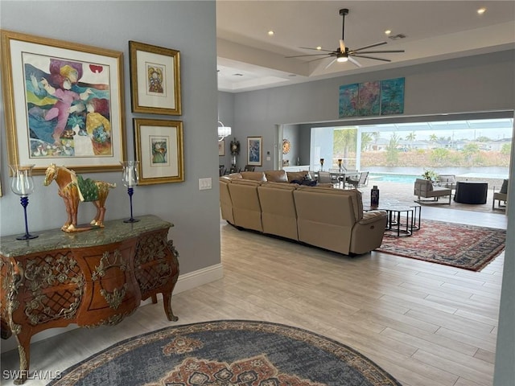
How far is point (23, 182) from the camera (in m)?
2.436
